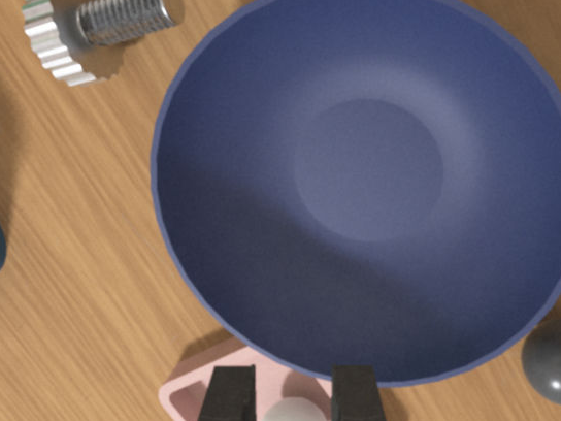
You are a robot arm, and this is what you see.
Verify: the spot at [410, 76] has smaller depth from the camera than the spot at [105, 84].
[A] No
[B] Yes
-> B
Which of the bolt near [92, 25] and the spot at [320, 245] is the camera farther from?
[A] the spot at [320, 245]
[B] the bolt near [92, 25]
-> A
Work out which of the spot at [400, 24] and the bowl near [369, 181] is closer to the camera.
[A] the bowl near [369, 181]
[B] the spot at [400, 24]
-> B
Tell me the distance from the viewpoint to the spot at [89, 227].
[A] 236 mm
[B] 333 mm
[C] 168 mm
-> B
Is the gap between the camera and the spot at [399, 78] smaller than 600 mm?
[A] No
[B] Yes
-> B
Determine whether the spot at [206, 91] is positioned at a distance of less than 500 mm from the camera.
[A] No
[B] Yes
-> B
